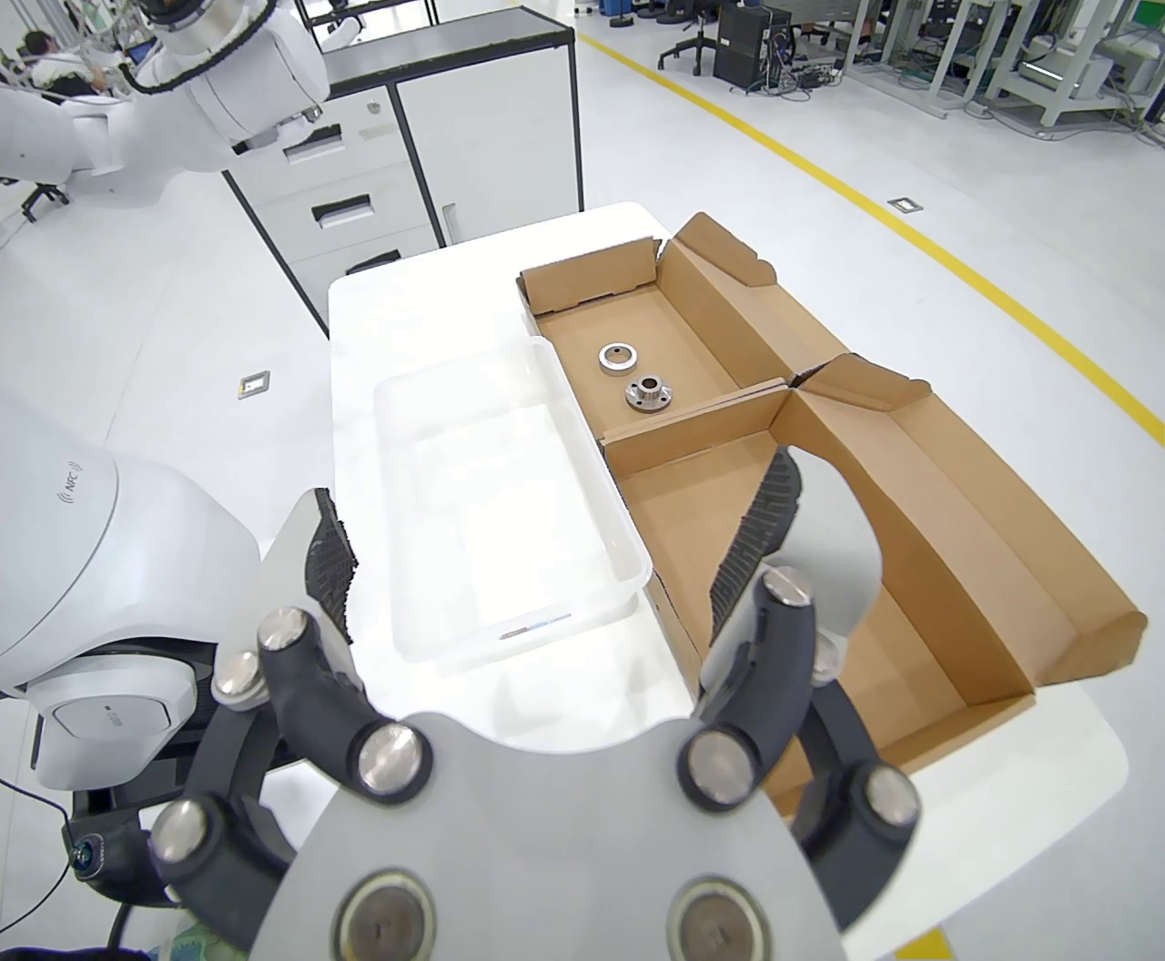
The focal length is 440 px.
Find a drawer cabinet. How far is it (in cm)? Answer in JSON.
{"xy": [366, 207], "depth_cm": 98.1}
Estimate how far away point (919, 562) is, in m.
0.35
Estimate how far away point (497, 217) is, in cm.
106.5
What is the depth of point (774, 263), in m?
1.78
